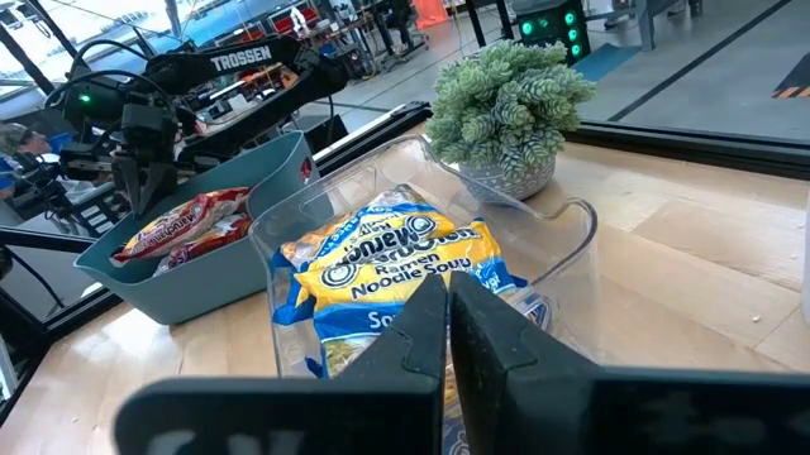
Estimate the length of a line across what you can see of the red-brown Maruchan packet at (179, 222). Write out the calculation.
Real span ≈ 4.3 cm
Edges: (172, 209), (189, 240)
Span in the image = √((189 − 172)² + (240 − 209)²) = 35 px
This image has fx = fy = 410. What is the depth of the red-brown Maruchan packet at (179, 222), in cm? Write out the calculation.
Distance = focal length × real span ÷ span in the image = 410 × 4.3 ÷ 35 = 50.4 cm
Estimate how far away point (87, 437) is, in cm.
38.8
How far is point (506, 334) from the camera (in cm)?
7.2
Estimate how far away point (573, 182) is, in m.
0.409
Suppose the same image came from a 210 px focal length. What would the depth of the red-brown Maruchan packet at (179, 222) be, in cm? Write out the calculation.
Distance = focal length × real span ÷ span in the image = 210 × 4.3 ÷ 35 = 25.8 cm
